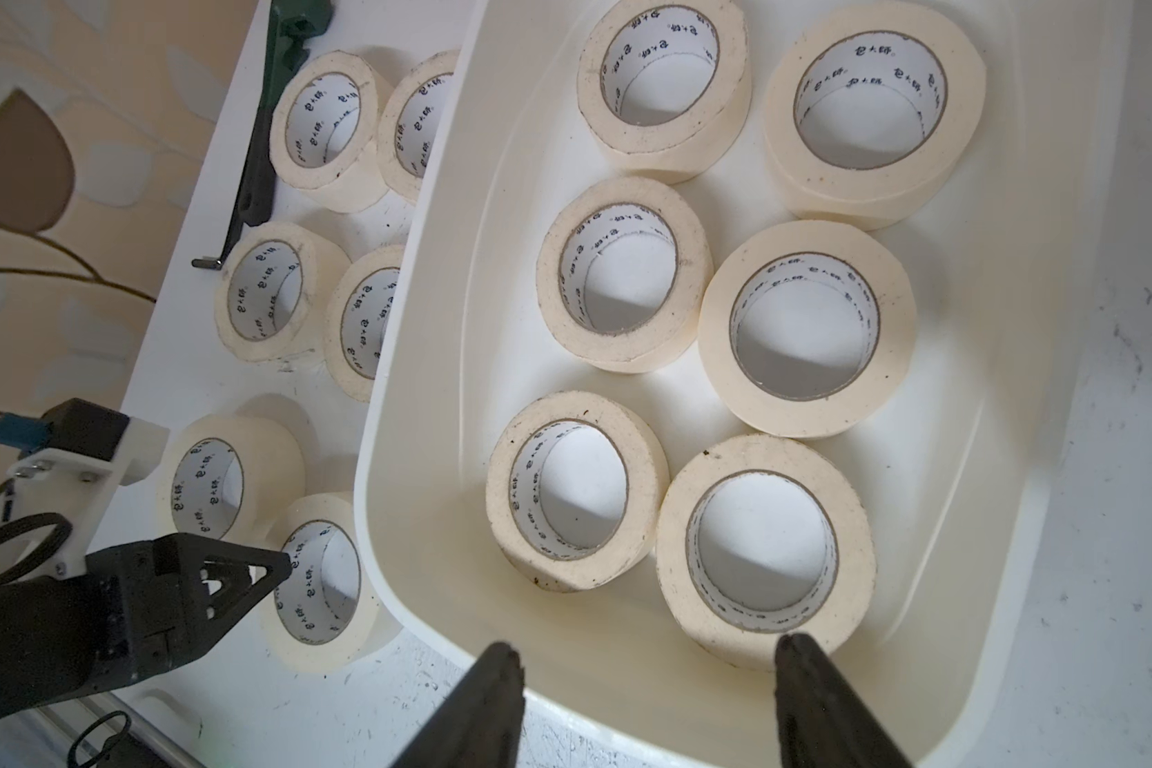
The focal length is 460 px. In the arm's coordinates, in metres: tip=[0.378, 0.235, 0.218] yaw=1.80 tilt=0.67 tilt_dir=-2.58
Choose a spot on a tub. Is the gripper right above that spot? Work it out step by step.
Tub: pixel (763, 553)
Going straight down, the gripper lands at: (722, 550)
Error right in the image ≈ 0.025 m
Error up in the image ≈ -0.001 m
Image right, in the arm's axes = (cos(yaw), sin(yaw)) = (cos(1.80), sin(1.80)) = (-0.227, 0.974)
Image up, in the arm's axes = (-sin(yaw), cos(yaw)) = (-0.974, -0.227)
Move = error right * image right + error up * image up = 0.025 * (-0.227, 0.974) + (-0.001) * (-0.974, -0.227) = (-0.005, 0.025) m
Target = tip + move = (0.378, 0.235) + (-0.005, 0.025) = (0.373, 0.260) m
Distance to move = sqrt((-0.005)^2 + 0.025^2) = 0.025 m
Lined up (within 0.02 m)? 0.025 >= 0.02, so no
